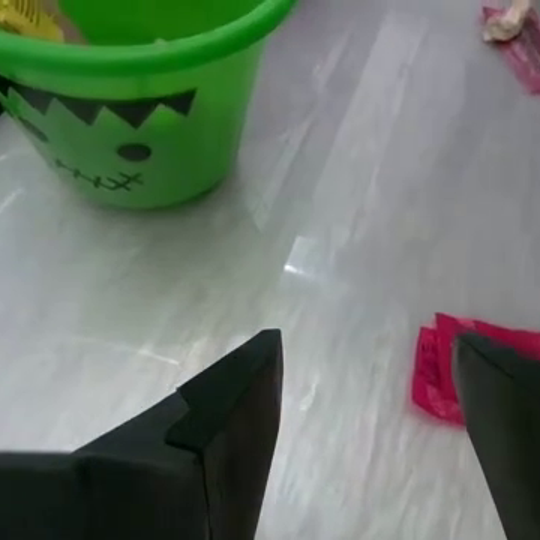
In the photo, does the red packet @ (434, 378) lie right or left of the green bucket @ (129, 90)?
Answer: Right.
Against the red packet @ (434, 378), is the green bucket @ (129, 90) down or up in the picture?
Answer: Up.
